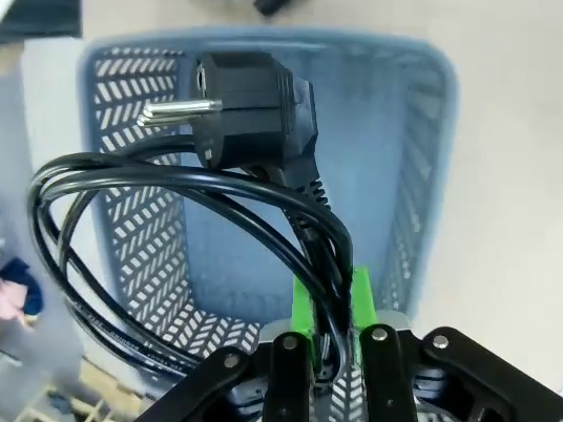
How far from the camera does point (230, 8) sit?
0.291m

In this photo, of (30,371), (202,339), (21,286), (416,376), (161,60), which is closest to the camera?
(416,376)

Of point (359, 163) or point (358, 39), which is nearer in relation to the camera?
point (358, 39)

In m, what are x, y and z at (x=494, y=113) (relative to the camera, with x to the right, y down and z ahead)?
(0.178, -0.081, 0.278)

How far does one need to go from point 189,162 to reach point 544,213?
34.1cm

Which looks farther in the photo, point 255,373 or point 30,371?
point 30,371

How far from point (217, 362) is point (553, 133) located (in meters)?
0.325

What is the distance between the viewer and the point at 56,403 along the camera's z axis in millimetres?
2413

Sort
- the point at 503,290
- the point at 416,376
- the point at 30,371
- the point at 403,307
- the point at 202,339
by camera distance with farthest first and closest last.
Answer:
the point at 30,371 → the point at 202,339 → the point at 503,290 → the point at 403,307 → the point at 416,376

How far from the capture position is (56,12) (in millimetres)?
403

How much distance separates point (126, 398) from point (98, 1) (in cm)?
253.2

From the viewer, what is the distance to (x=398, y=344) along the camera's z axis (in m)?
0.101

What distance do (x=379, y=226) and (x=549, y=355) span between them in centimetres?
28.7

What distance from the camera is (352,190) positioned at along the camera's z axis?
0.330 metres

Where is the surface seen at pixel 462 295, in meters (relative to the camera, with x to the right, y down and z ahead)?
(0.183, 0.086, 0.351)

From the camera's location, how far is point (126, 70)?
9.82 inches

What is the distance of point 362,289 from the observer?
132 millimetres

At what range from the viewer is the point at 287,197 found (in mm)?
116

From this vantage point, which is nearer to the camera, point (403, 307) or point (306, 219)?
point (306, 219)

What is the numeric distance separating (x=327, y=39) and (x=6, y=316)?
269.9 cm

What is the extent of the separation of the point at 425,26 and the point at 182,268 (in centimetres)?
32.6

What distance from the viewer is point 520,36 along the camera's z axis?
24.6 centimetres

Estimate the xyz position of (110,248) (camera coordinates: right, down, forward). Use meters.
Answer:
(-0.129, 0.028, 0.268)
